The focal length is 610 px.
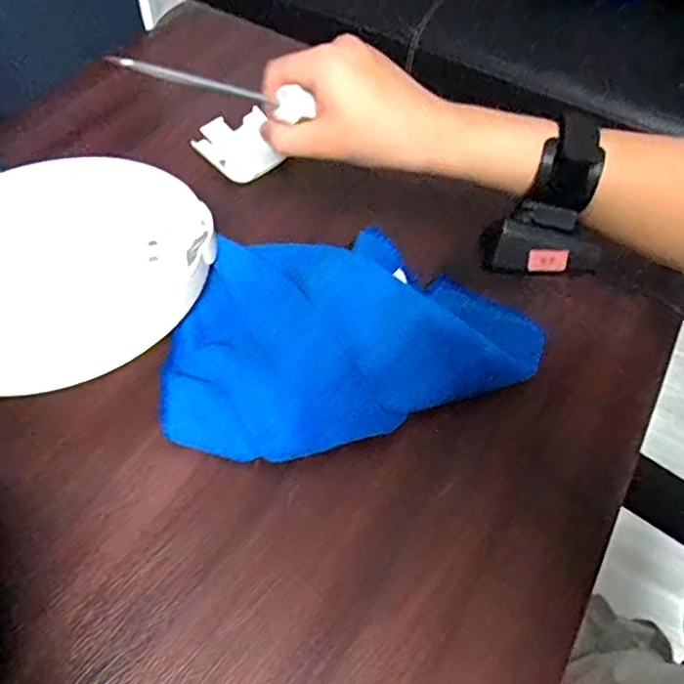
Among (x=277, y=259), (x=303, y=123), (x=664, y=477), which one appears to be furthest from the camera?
(x=664, y=477)

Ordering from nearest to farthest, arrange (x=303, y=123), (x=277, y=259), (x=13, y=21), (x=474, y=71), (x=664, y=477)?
1. (x=303, y=123)
2. (x=277, y=259)
3. (x=664, y=477)
4. (x=13, y=21)
5. (x=474, y=71)

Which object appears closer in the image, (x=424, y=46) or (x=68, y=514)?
(x=68, y=514)

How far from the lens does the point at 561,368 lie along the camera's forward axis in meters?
0.44

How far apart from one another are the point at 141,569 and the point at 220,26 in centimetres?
57.3

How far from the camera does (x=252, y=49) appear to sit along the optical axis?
26.31 inches

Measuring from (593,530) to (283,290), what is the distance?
0.26 metres

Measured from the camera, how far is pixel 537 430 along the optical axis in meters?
0.42

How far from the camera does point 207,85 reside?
13.66 inches

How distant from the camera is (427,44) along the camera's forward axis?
148.4cm

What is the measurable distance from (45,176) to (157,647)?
1.132 ft

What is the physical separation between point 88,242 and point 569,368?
356 mm

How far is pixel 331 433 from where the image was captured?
0.38 m

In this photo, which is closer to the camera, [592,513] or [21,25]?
[592,513]

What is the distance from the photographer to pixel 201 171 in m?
0.53

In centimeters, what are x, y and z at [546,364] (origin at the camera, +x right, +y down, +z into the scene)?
(14.7, 1.6, 43.7)

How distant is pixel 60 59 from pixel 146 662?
2.019 ft

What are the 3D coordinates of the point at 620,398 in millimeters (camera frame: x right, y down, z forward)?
(201, 41, 440)

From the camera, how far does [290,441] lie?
0.38 m

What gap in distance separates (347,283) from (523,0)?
1362 millimetres

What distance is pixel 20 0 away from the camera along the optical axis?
0.61 meters

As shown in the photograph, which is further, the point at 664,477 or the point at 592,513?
the point at 664,477

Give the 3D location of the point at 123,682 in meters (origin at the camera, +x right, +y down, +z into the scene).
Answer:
(-0.112, 0.174, 0.312)
